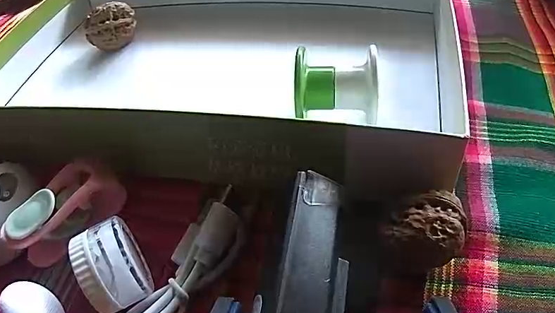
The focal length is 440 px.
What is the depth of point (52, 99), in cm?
19.9
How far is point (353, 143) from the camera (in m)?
0.131
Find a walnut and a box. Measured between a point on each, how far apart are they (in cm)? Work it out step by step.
Walnut: at (424, 227), depth ≈ 12.0 cm
Box: at (32, 94), depth ≈ 20.3 cm
Offset across the image ≈ 20.9 cm
Depth offset = 20.3 − 12.0 = 8.3 cm
Total distance = √(offset across the image² + depth offset²) = √(20.9² + 8.3²) = 22.5 cm
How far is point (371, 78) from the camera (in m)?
0.163
